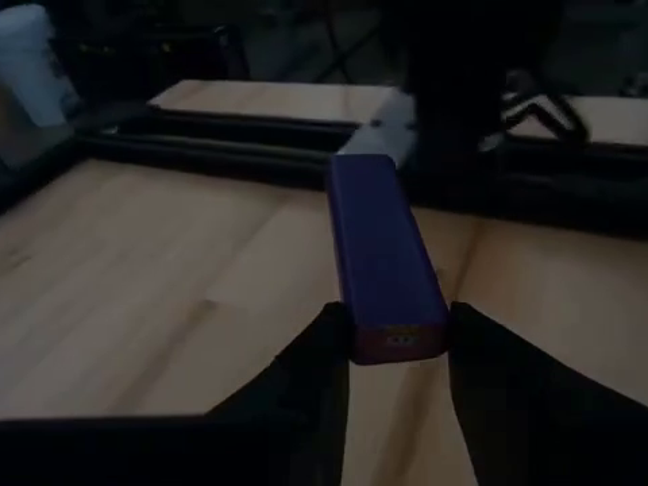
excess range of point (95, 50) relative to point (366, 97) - 1920 mm.
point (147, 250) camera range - 323 mm.
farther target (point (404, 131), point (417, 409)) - Point (404, 131).
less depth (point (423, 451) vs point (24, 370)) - Point (423, 451).
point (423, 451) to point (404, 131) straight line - 230 mm.
